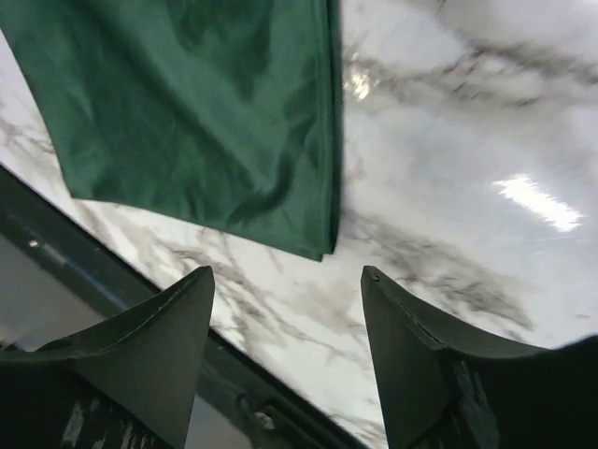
Q: Measure how far pixel (577, 181) and pixel (169, 348) are from each other. Report lengths in cm.
A: Roughly 16.8 centimetres in a straight line.
Q: So how far away from us is pixel (377, 184) in this picture, in cm?
A: The depth is 19.4 centimetres.
Q: What's the length of the vector from pixel (554, 427) to pixel (117, 155), in cm?
A: I'd say 29.9 centimetres.
Q: Is the distance from the camera to pixel (109, 306) smaller than the distance from the camera to pixel (169, 348)? Answer yes or no.
A: no
Q: Tell me how far into the scene pixel (577, 181) sits, measured from the camera. Report lengths in cm.
A: The camera is 15.1 centimetres from pixel (577, 181).
